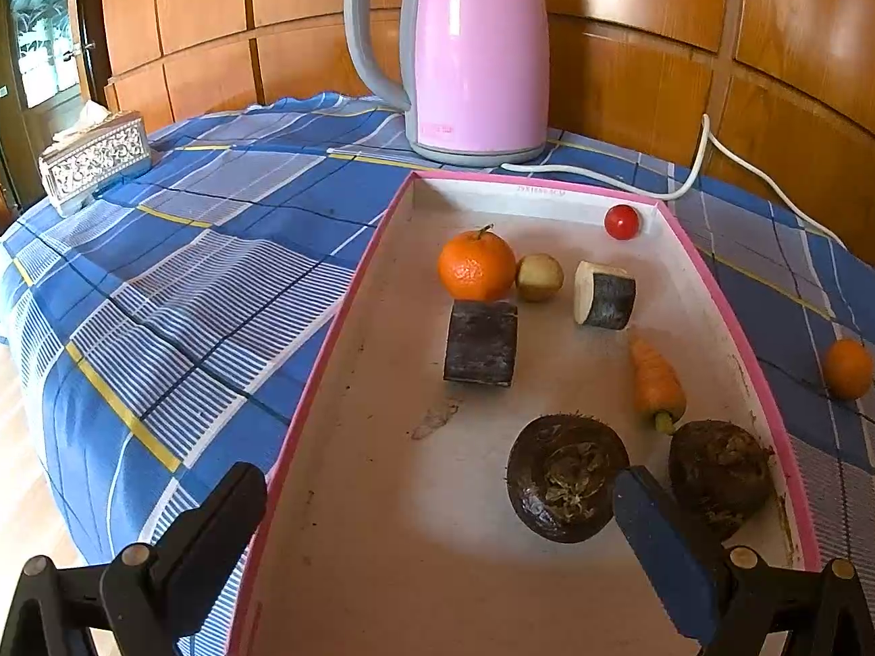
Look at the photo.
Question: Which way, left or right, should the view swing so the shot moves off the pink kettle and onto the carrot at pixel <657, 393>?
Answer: Right.

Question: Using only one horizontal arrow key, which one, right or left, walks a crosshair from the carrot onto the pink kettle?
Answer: Left.

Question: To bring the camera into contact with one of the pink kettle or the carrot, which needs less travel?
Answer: The carrot.

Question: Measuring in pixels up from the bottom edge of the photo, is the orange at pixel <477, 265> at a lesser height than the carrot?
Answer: No.

